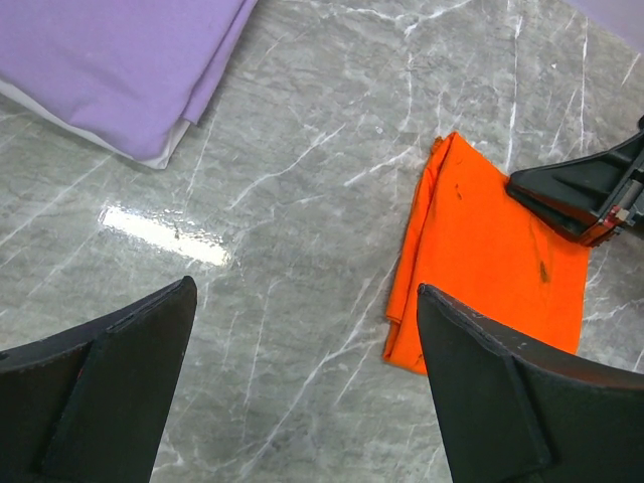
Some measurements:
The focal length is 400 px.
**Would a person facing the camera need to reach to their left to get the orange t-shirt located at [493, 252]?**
Yes.

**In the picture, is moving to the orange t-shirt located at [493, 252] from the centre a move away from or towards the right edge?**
Towards.

